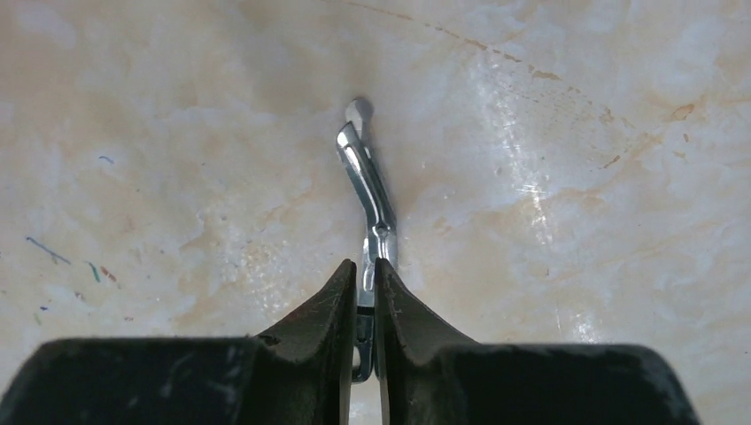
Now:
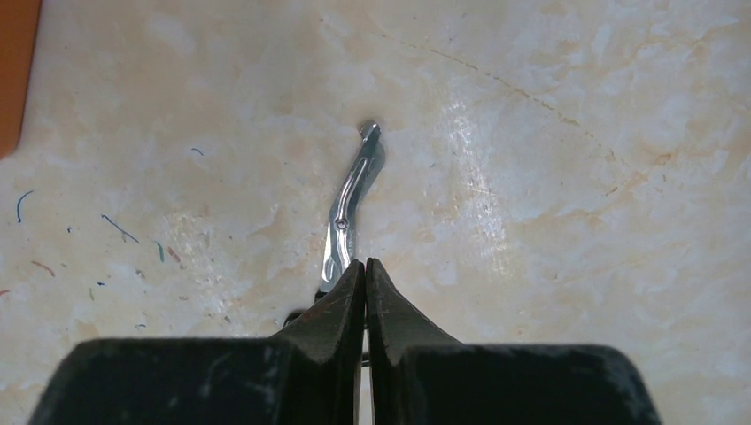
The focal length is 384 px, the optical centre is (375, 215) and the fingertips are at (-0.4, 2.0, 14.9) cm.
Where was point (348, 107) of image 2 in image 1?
[260, 89]
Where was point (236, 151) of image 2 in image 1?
[146, 155]
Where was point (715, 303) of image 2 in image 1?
out of view
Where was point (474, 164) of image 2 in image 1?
[424, 142]
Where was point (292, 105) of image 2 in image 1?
[197, 95]
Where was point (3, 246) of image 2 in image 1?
out of view
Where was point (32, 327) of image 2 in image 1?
out of view
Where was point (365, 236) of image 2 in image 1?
[308, 241]
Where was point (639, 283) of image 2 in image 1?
[660, 275]
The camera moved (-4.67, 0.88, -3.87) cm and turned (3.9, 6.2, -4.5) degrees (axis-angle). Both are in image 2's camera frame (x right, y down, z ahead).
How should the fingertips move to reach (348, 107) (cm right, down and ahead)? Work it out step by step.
Match in image 1: (260, 89)
Lens distortion: small
Corrected for the turn = (260, 89) rotated by (-3.9, -6.2, 4.5) degrees = (226, 103)
Shift in x = 226 - 348 = -122 px
Pixels from centre = 226 - 375 = -149 px
Depth = (focal length * move right - pixels from centre * move ahead) / shift = (384 * (-4.67) - (-149) * (-3.87)) / (-122) = (-1793.28 - 576.63) / (-122) = -2369.91 / (-122) = 19.4 cm
Right of the camera = (x - centre x) * depth / focal length = (348 - 375) * 19.4 / 384 = -1.4 cm
Down from the camera = (y - centre y) * depth / focal length = (107 - 215) * 19.4 / 384 = -5.5 cm
From the fingertips = (right, down, depth) - fingertips = (-1.4, -5.5, 19.4) - (-0.4, 2.0, 14.9) = (-1.0, -7.5, 4.5) cm
Is that point where the fingertips would close? no
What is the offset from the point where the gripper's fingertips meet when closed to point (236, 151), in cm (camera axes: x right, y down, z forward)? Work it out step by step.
Match in image 1: (146, 155)
Lens distortion: small
Corrected for the turn = (146, 155) rotated by (-3.9, -6.2, 4.5) degrees = (93, 158)
Shift in x = 93 - 236 = -143 px
Pixels from centre = 93 - 375 = -282 px
Depth = (focal length * move right - pixels from centre * move ahead) / shift = (384 * (-4.67) - (-282) * (-3.87)) / (-143) = (-1793.28 - 1091.34) / (-143) = -2884.62 / (-143) = 20.2 cm
Right of the camera = (x - centre x) * depth / focal length = (236 - 375) * 20.2 / 384 = -7.3 cm
Down from the camera = (y - centre y) * depth / focal length = (151 - 215) * 20.2 / 384 = -3.4 cm
From the fingertips = (right, down, depth) - fingertips = (-7.3, -3.4, 20.2) - (-0.4, 2.0, 14.9) = (-6.9, -5.4, 5.3) cm
Is that point where the fingertips would close? no
